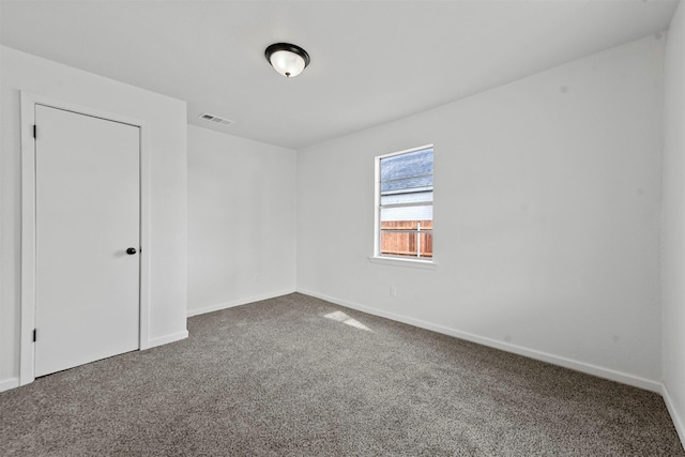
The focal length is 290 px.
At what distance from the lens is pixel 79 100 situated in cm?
251

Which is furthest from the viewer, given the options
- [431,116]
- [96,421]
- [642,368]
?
[431,116]

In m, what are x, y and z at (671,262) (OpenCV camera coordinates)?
(2.13, 0.22, 1.86)

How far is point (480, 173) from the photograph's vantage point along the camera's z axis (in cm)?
296

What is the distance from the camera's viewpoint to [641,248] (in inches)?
83.2

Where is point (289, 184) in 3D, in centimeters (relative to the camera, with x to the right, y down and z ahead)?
(-94, -78, 509)

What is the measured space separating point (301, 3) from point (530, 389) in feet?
10.0

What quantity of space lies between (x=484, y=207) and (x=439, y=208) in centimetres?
49

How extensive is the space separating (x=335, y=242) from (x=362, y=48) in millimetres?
2815

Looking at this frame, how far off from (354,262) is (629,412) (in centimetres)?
298

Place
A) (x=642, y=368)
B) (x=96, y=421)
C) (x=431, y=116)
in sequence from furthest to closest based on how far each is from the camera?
(x=431, y=116) → (x=642, y=368) → (x=96, y=421)

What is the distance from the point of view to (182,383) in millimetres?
2221

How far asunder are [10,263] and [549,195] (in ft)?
14.4

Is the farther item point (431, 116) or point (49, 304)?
point (431, 116)

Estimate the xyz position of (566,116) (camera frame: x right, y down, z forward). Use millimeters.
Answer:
(1896, -950, 2432)

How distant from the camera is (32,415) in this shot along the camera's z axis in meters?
1.85

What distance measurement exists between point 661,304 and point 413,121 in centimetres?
275

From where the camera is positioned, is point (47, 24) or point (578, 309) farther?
point (578, 309)

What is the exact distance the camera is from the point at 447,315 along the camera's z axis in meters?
3.21

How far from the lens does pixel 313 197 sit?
16.0 ft

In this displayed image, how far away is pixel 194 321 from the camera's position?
3.66 meters

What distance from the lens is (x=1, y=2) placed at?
69.8 inches
